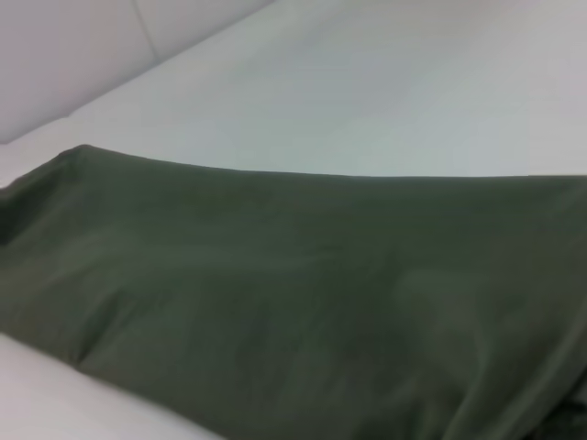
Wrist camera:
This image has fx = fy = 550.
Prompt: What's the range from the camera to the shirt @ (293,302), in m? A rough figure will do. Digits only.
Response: 0.31

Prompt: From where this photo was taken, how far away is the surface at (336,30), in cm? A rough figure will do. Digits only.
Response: 88

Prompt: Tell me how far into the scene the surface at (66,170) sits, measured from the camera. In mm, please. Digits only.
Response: 582

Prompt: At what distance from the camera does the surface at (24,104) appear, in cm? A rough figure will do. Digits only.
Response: 88

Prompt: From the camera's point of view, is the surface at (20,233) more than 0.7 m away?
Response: No

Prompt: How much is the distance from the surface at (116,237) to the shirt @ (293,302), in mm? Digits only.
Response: 199

